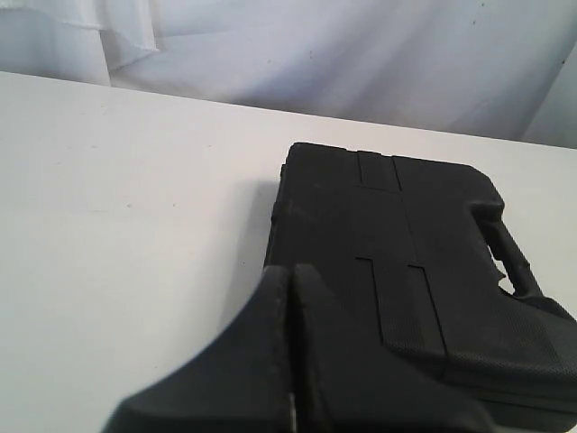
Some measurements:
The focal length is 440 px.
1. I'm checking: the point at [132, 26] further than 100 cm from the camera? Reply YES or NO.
NO
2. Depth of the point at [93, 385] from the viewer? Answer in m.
That's 0.284 m.
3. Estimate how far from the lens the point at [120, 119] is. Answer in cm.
That's 60.2 cm.
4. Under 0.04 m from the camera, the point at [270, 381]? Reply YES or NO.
NO
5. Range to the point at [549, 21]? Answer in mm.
It's about 741 mm away.
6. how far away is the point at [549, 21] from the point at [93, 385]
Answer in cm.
Roughly 82.8 cm in a straight line.
